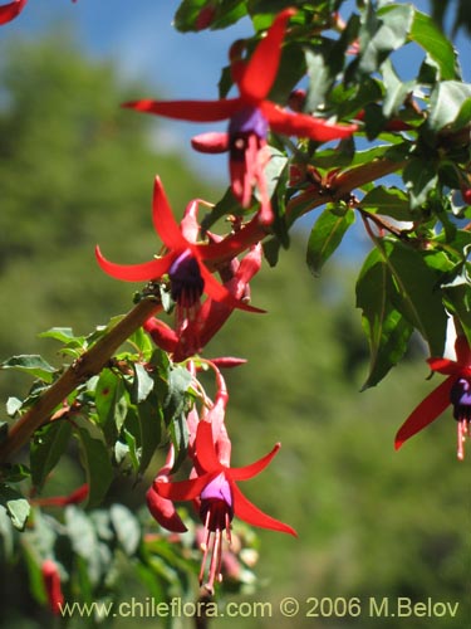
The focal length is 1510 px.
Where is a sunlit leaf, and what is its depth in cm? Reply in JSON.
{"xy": [94, 466], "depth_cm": 40.4}
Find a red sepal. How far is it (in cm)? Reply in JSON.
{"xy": [426, 411], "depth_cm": 35.7}
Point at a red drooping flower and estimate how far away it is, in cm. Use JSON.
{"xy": [250, 117], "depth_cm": 28.5}
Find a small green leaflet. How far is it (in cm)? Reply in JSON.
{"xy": [381, 317], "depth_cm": 36.5}
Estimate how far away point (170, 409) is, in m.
0.346
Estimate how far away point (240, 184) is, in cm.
28.9
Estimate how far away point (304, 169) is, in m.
0.323
